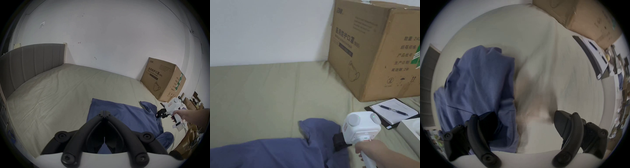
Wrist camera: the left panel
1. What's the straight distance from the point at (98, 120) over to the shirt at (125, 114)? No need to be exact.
30 centimeters
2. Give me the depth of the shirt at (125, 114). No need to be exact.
32 centimeters
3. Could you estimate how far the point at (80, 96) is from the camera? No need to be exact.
37 centimeters
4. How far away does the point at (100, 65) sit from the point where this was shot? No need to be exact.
103 centimeters
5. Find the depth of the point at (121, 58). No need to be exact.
95 centimeters
